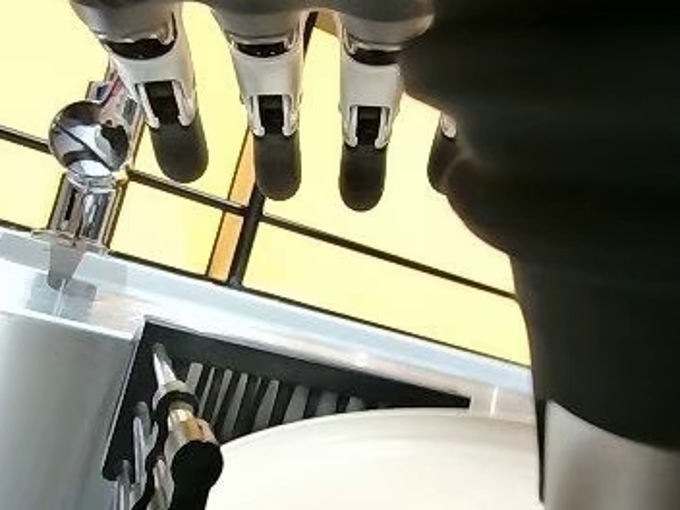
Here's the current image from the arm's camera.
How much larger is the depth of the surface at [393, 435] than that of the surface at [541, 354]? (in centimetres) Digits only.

20.9

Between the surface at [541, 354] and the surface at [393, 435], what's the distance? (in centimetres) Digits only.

22.2

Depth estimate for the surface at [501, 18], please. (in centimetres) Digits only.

5.4

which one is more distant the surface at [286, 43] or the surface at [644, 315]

surface at [286, 43]

